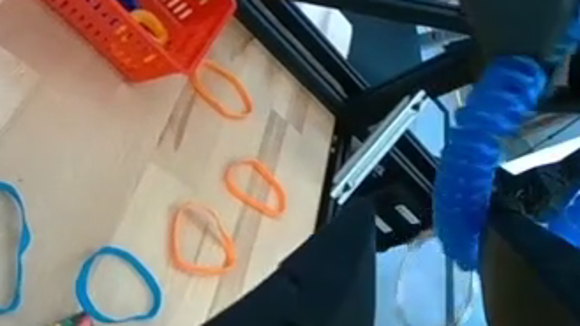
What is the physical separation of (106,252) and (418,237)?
491mm

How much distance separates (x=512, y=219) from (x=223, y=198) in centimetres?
41.5

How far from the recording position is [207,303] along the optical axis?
1.471 feet

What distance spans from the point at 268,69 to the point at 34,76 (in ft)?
0.833

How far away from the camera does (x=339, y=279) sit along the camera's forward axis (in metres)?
0.073

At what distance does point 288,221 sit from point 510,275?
46.8 cm

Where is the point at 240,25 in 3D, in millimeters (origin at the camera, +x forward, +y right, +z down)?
(592, -49, -142)

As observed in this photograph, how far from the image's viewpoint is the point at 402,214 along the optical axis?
0.763 m

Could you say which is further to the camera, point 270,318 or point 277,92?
point 277,92

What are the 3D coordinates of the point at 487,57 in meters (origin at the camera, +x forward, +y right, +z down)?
(0.103, 0.037, -0.020)

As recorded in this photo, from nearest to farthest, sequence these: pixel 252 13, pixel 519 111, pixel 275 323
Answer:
pixel 275 323, pixel 519 111, pixel 252 13

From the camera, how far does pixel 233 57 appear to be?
56.9 centimetres

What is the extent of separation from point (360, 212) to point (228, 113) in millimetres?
443

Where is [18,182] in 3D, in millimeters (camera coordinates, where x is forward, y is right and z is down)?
(372, -162, 11)

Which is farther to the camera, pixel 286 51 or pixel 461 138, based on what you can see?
pixel 286 51

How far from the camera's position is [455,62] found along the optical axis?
58.5 centimetres

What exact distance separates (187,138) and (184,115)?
0.021 m

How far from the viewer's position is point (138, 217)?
16.83 inches

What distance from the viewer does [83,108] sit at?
42.3 cm

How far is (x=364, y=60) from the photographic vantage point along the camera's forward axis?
2.450 feet

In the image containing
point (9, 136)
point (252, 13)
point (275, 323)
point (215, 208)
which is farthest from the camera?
point (252, 13)

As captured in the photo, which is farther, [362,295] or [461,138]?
[461,138]

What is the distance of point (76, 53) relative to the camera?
1.421 feet
